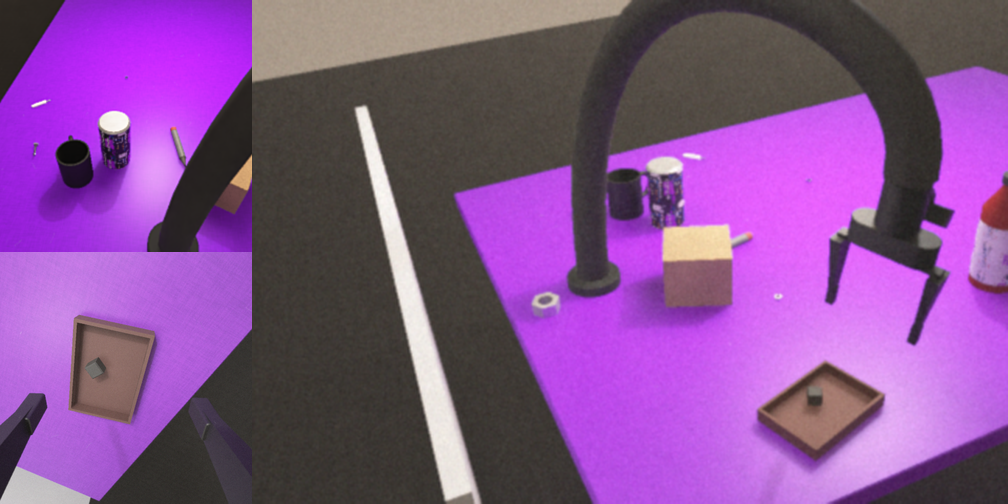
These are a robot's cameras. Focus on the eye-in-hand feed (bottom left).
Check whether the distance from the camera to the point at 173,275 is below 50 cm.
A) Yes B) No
A
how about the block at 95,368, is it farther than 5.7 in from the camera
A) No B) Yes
B
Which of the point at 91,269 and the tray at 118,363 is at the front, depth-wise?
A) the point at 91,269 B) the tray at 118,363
A
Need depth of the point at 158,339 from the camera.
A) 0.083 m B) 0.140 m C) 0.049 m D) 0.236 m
D
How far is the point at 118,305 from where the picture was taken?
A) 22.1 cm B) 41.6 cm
A
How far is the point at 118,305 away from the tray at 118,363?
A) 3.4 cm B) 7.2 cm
B
